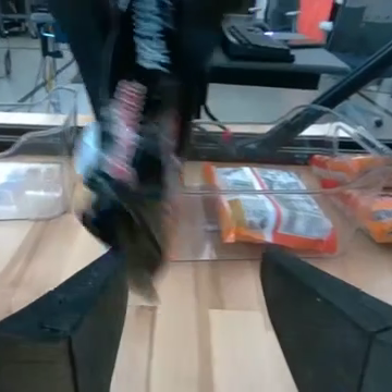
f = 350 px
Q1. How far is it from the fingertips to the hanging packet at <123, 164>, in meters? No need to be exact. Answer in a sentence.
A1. The hanging packet at <123, 164> lies roughly 0.05 meters from the fingertips.

